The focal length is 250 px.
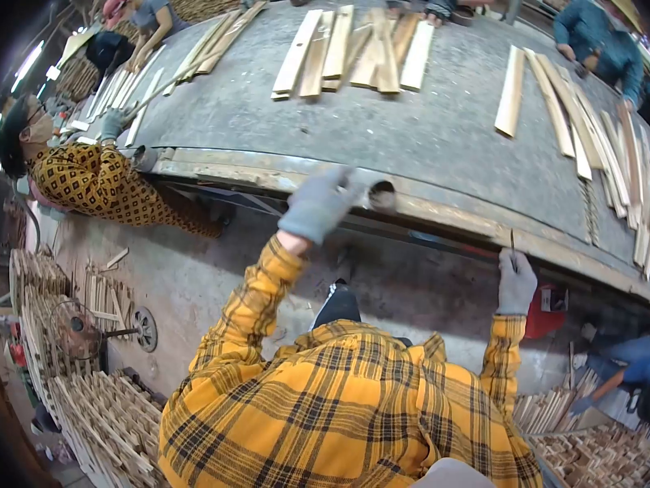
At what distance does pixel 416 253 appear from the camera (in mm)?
1267

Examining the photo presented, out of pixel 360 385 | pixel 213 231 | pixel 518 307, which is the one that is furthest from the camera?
pixel 213 231

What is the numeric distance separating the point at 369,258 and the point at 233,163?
0.925 metres

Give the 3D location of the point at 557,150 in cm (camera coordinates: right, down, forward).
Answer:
(60.3, -26.1, 41.0)

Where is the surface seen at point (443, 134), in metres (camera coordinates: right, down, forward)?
(0.271, -0.261, 0.499)

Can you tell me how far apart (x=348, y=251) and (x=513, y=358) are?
1.091 metres

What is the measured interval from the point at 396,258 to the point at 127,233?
7.527 feet

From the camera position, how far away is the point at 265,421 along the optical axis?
148 mm

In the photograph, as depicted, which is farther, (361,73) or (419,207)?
(361,73)

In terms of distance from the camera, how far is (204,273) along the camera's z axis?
153.8cm

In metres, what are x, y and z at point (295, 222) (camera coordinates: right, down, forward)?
(-0.037, -0.027, 0.310)

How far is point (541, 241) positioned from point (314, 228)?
19.89 inches

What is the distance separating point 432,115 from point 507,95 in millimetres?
252

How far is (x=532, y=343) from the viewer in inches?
38.13

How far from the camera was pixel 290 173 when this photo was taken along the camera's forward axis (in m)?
0.559

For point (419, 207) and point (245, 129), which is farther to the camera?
point (245, 129)

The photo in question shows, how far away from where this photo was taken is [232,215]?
4.887 ft

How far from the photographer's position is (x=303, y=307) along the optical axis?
1376mm

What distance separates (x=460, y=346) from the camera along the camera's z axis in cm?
107.8

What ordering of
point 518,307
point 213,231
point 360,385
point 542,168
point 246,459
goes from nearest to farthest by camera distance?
point 246,459 → point 360,385 → point 518,307 → point 542,168 → point 213,231

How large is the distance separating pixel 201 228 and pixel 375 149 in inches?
42.68

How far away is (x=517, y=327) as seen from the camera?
0.302 metres

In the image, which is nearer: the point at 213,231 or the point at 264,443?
the point at 264,443
